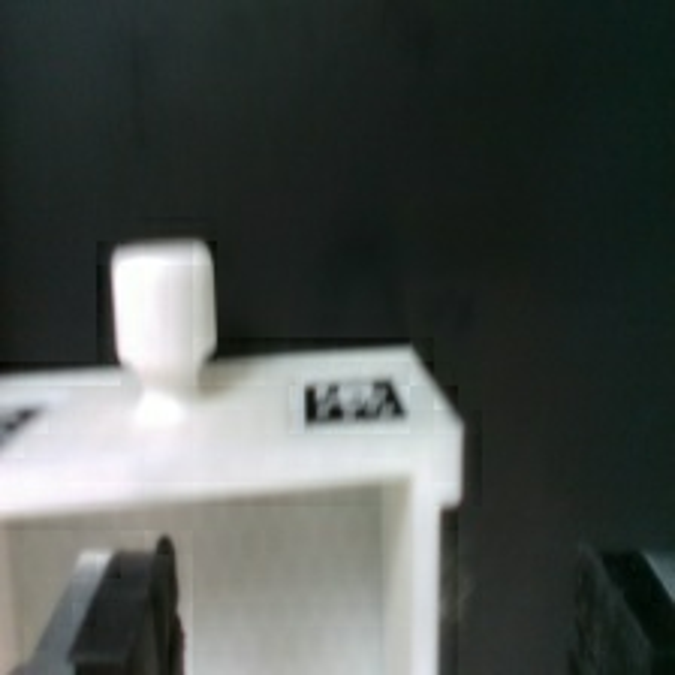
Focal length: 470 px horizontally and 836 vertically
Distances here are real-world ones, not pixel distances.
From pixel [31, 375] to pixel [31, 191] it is 2.5 cm.
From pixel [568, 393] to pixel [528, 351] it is 1.3 cm.
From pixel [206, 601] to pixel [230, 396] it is 4.3 cm.
